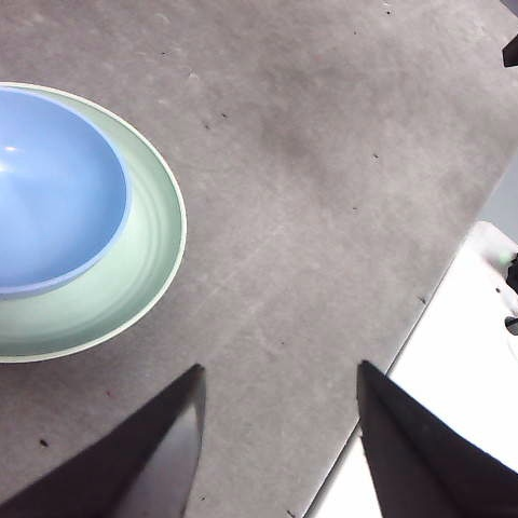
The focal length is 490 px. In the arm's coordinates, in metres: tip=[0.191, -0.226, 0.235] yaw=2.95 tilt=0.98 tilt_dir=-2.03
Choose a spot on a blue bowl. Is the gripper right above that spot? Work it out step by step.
Blue bowl: pixel (31, 191)
Where the gripper would land: (158, 493)
Error right in the picture ≈ -0.110 m
Error up in the picture ≈ 0.171 m
Picture right, in the arm's axes = (cos(yaw), sin(yaw)) = (cos(2.95), sin(2.95)) = (-0.982, 0.190)
Picture up, in the arm's axes = (-sin(yaw), cos(yaw)) = (-0.190, -0.982)
Move = error right × picture right + error up × picture up = -0.110 × (-0.982, 0.190) + 0.171 × (-0.190, -0.982) = (0.076, -0.189) m
Target = tip + move = (0.191, -0.226) + (0.076, -0.189) = (0.267, -0.415) m
Length of the move = √(0.076² + (-0.189)²) = 0.204 m
Lined up (within 0.02 m)? 0.204 ≥ 0.02, so no
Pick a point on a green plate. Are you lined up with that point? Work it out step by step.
Green plate: pixel (60, 323)
Where the gripper would land: (158, 493)
Error right in the picture ≈ -0.073 m
Error up in the picture ≈ 0.087 m
Picture right, in the arm's axes = (cos(yaw), sin(yaw)) = (cos(2.95), sin(2.95)) = (-0.982, 0.190)
Picture up, in the arm's axes = (-sin(yaw), cos(yaw)) = (-0.190, -0.982)
Move = error right × picture right + error up × picture up = -0.073 × (-0.982, 0.190) + 0.087 × (-0.190, -0.982) = (0.055, -0.099) m
Target = tip + move = (0.191, -0.226) + (0.055, -0.099) = (0.246, -0.325) m
Length of the move = √(0.055² + (-0.099)²) = 0.113 m
Lined up (within 0.02 m)? 0.113 ≥ 0.02, so no
